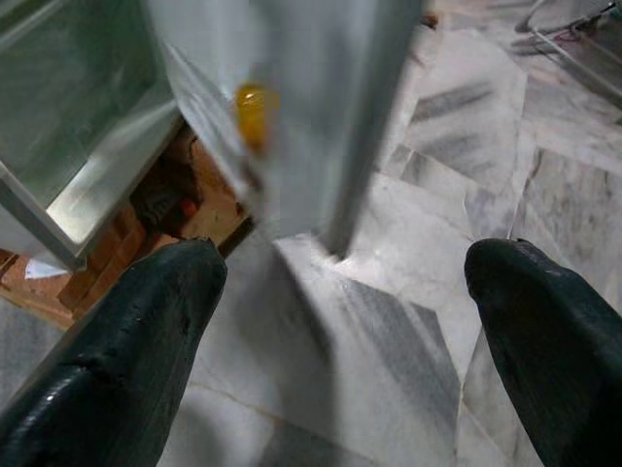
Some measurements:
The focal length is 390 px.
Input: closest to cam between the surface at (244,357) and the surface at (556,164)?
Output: the surface at (244,357)
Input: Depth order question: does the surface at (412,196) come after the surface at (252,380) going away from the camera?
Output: yes
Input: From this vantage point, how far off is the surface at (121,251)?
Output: 70.4 centimetres
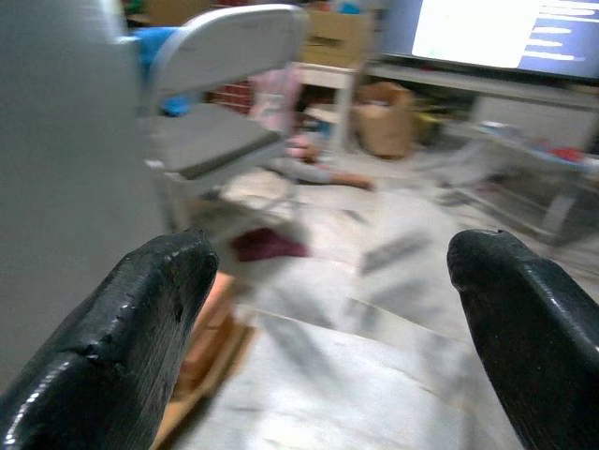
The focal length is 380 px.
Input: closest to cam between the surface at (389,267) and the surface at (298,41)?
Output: the surface at (298,41)
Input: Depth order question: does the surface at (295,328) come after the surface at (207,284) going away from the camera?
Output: yes
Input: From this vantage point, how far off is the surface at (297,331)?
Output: 101.6 centimetres
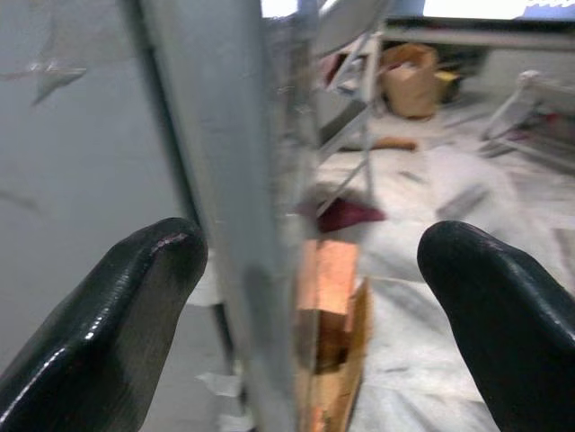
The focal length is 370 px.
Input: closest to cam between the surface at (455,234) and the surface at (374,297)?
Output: the surface at (455,234)
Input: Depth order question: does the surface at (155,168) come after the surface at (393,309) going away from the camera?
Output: no
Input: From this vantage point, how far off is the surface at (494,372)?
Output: 7.2 centimetres
